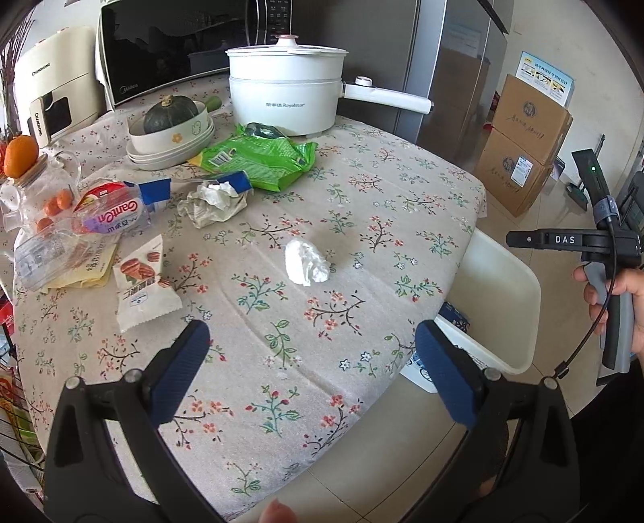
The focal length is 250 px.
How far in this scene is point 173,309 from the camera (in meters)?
0.187

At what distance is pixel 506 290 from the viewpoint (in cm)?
37.2

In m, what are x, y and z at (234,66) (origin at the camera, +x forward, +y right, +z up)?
(0.332, -0.136, 0.332)

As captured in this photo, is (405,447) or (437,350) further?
(405,447)

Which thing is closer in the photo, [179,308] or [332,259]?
[179,308]

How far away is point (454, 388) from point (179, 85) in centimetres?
65.7

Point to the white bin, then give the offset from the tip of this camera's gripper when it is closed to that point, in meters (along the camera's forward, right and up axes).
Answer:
(501, 305), offset (0.261, 0.392, -0.073)

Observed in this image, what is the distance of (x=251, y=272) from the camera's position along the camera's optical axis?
240 mm

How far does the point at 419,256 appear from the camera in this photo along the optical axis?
0.862ft

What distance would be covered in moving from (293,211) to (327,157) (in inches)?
6.02

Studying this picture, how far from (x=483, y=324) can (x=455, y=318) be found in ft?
0.238

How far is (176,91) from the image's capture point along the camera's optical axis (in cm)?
41.3

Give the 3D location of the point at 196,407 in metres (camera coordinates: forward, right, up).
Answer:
(0.152, -0.091, -0.121)

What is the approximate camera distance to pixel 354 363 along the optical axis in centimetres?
18.5

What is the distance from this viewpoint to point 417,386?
44.8 cm

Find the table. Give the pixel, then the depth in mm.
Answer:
(362,209), 310 mm

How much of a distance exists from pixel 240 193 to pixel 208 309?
0.435 feet

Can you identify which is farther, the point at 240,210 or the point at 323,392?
the point at 240,210

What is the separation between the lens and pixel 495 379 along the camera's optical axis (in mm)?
59

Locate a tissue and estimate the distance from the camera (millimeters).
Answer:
(306, 262), 213 millimeters
